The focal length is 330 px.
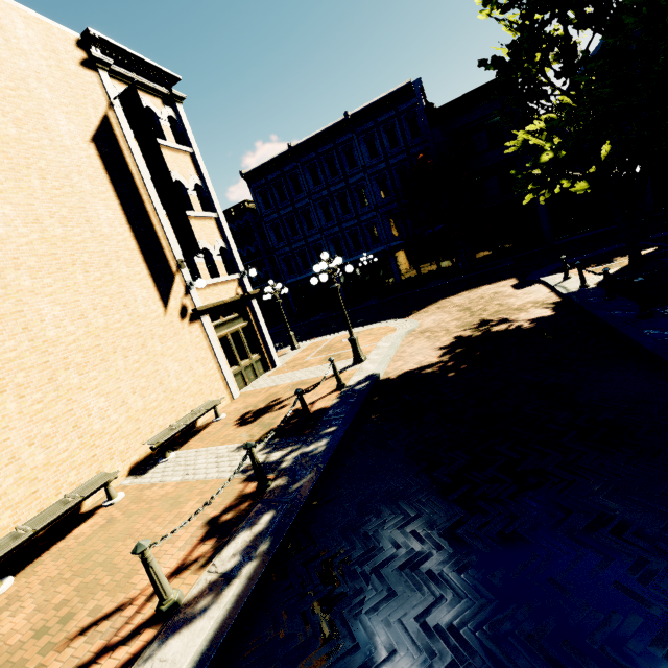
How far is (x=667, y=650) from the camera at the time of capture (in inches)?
89.5

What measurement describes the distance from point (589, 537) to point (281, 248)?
29.3 meters

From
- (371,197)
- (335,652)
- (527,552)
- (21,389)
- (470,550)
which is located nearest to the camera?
(335,652)

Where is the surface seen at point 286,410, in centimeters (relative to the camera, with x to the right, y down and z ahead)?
(-127, 204, 890)

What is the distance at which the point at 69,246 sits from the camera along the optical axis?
812 cm

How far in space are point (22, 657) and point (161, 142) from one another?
1314 centimetres

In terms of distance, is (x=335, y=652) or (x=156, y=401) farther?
(x=156, y=401)

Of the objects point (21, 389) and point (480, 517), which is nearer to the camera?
point (480, 517)

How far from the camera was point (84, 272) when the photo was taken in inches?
326

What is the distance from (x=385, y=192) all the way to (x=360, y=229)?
3.28 meters

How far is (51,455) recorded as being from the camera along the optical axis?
6.88 meters

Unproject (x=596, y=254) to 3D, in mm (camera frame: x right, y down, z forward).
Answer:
(12084, -3676, 15375)

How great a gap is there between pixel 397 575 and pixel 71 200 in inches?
416

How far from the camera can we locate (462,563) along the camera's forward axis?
11.0ft

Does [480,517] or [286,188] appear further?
[286,188]

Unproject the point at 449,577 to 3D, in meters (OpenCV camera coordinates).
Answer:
(1.12, 2.37, 3.25)

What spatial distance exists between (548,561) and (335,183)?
2751 centimetres

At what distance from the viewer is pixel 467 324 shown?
1159 centimetres

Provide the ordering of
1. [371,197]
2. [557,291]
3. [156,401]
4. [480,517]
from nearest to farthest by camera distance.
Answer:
[480,517] < [156,401] < [557,291] < [371,197]

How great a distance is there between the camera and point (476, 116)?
72.2ft

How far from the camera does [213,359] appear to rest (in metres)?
11.4

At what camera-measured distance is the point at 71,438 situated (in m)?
7.25

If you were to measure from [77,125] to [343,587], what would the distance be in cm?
1217
